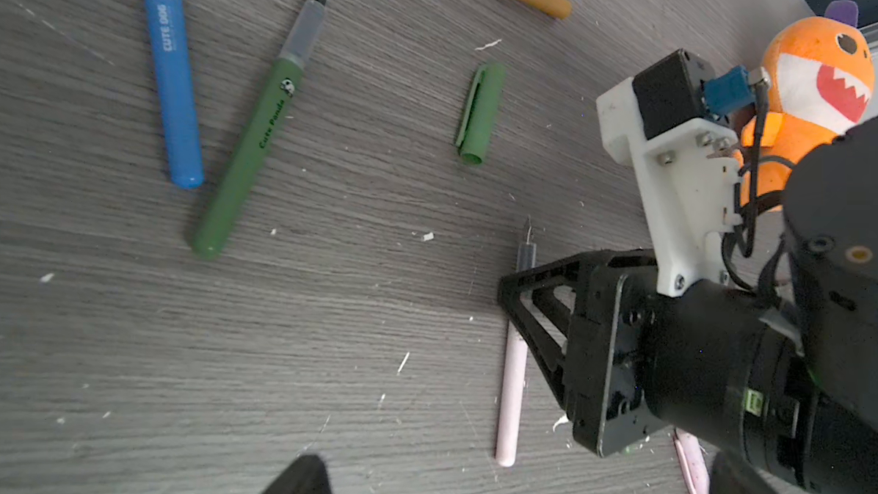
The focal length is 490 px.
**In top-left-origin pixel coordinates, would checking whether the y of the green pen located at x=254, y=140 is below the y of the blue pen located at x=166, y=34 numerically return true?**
no

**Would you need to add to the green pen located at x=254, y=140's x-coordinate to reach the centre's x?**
yes

